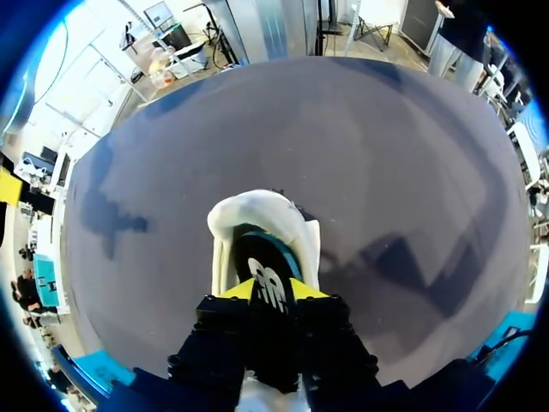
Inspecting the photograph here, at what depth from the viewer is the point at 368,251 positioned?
0.593ft

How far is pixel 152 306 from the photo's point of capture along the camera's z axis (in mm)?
207

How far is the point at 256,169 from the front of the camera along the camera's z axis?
0.22 meters

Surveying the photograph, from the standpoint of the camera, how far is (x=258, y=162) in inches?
8.75

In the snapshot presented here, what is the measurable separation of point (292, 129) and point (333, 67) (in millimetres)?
175

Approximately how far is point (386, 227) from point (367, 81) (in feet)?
0.82

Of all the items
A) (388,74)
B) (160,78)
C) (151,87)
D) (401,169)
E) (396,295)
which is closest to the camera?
(396,295)

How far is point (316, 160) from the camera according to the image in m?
0.21

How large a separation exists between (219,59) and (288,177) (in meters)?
1.95

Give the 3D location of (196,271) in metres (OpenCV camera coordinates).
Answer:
(-0.097, 0.078, 0.207)

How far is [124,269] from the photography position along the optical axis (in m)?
0.23

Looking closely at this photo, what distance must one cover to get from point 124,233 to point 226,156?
0.752ft

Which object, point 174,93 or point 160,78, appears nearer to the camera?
point 174,93

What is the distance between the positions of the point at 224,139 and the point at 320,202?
15.9 centimetres

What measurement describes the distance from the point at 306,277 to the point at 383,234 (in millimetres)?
131

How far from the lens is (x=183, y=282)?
0.21 metres

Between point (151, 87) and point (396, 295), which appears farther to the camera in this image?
point (151, 87)

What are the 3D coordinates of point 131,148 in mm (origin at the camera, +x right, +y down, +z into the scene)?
(-299, -130, 281)

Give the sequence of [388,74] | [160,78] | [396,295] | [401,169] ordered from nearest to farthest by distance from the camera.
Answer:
[396,295], [401,169], [388,74], [160,78]

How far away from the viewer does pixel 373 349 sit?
0.15 meters

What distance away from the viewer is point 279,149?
221 millimetres

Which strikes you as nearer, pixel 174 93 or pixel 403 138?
pixel 403 138

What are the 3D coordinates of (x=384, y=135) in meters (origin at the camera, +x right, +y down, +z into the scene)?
(0.156, -0.105, 0.203)
